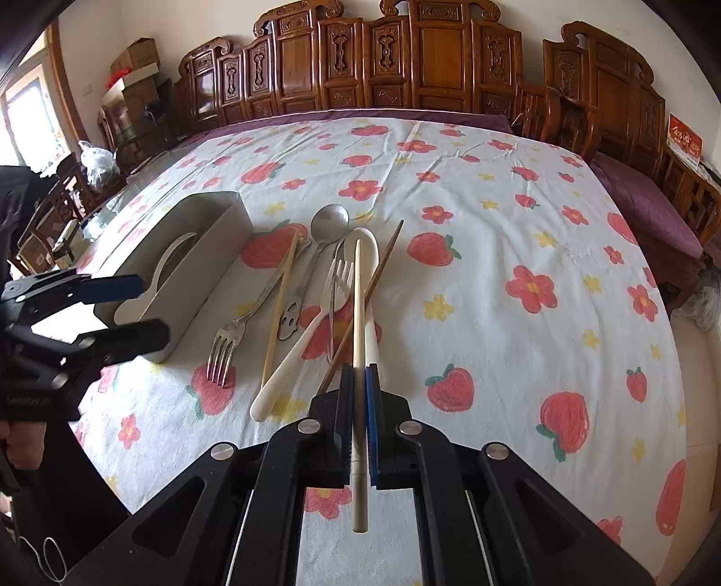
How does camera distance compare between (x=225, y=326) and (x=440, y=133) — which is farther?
(x=440, y=133)

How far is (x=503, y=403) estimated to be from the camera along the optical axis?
169 millimetres

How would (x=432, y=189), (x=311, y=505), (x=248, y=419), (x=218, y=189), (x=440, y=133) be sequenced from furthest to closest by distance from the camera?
(x=440, y=133), (x=218, y=189), (x=432, y=189), (x=248, y=419), (x=311, y=505)

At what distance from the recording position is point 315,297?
244 millimetres

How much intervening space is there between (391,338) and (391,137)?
17.08 inches

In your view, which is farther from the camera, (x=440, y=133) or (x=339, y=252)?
(x=440, y=133)

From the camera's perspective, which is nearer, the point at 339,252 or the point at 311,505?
the point at 311,505

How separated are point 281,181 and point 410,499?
1.418ft

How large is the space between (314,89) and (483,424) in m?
1.47

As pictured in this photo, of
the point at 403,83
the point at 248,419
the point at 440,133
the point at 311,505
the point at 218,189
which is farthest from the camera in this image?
the point at 403,83

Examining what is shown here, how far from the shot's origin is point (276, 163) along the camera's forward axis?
447mm

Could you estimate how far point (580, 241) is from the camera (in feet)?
0.84

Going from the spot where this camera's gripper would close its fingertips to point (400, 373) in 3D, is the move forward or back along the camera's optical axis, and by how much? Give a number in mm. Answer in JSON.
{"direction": "forward", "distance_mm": 64}

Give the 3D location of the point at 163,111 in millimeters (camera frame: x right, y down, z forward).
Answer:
(-1312, -1292, 1163)

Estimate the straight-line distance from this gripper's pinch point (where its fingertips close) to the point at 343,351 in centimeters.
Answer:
7.6

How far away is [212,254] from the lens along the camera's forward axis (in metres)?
0.25

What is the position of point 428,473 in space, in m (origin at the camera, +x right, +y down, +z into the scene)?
(0.018, 0.044, 0.060)

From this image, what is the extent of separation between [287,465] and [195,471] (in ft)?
0.09

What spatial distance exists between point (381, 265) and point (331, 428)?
0.606 ft

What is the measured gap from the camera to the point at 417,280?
24.3 cm

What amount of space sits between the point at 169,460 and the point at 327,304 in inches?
7.67

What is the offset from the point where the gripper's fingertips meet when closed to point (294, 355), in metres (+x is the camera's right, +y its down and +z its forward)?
(-0.048, 0.001, 0.069)

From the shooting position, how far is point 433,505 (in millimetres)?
50

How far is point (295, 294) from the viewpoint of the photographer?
0.25 m

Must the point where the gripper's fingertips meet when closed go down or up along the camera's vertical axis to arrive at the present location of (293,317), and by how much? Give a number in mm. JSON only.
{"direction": "up", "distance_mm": 26}

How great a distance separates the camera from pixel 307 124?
0.59 meters

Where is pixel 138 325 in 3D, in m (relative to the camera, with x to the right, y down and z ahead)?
(-0.114, 0.011, 0.110)
